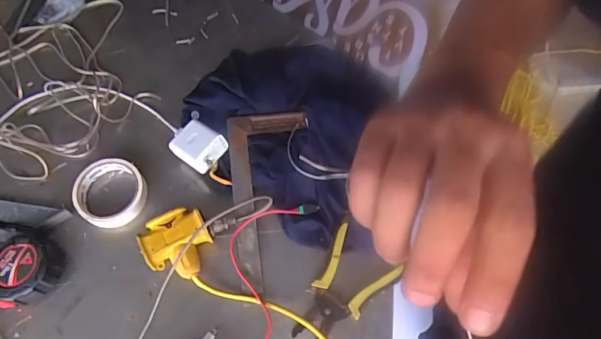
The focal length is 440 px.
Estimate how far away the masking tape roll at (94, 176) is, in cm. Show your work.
Opposite edges: (71, 193), (147, 193)
Real span ≈ 10.3 cm
Span in pixels = 147 - 71 = 76 px
Depth = focal length · real span / span in pixels = 440 · 10.3 / 76 = 59.6 cm
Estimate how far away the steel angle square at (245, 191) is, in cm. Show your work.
Opposite edges: (249, 116), (262, 294)
Real span ≈ 23.6 cm
Span in pixels = √((262 - 249)² + (294 - 116)²) = 178 px
Depth = focal length · real span / span in pixels = 440 · 23.6 / 178 = 58.3 cm
